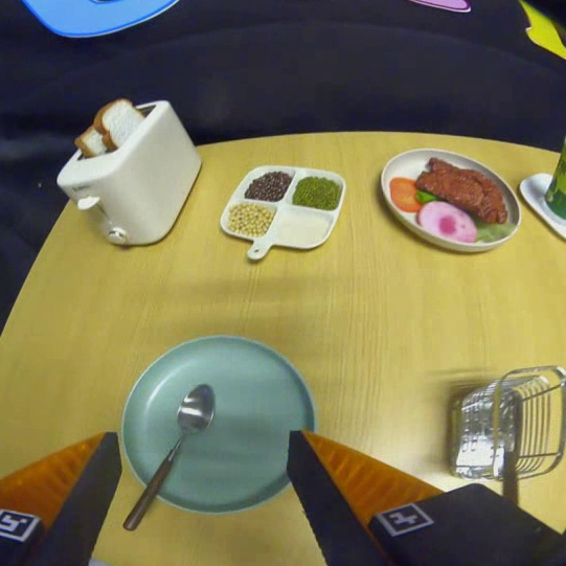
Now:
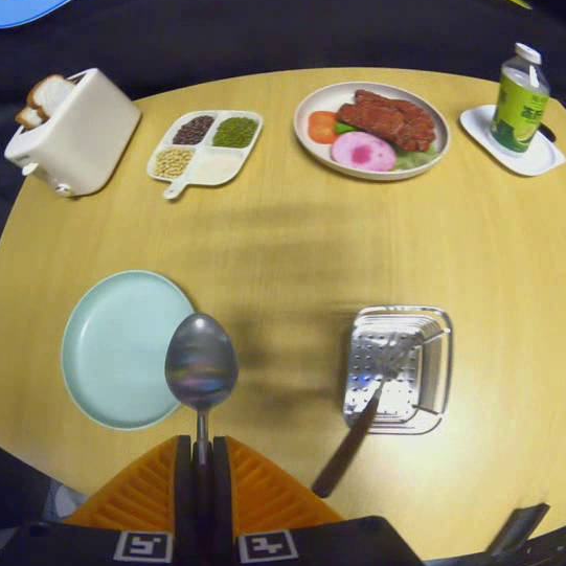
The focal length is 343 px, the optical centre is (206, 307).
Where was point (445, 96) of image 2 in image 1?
[502, 165]
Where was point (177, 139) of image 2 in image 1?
[250, 194]
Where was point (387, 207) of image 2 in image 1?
[474, 278]
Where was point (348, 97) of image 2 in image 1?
[423, 165]
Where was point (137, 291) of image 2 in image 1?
[227, 358]
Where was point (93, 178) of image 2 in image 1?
[154, 226]
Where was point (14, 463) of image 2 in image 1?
hidden
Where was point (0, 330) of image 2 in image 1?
[22, 386]
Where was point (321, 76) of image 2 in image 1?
[390, 141]
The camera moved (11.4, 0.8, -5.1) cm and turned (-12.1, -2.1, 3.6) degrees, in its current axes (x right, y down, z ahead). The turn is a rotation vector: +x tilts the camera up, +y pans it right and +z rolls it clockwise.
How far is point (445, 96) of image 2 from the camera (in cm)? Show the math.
Match in image 1: (502, 165)
Lens distortion: too large to triangulate
Estimated depth ≈ 33.4 cm
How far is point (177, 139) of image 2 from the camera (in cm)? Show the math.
Match in image 1: (250, 194)
Lens distortion: too large to triangulate
Estimated depth ≈ 48.3 cm
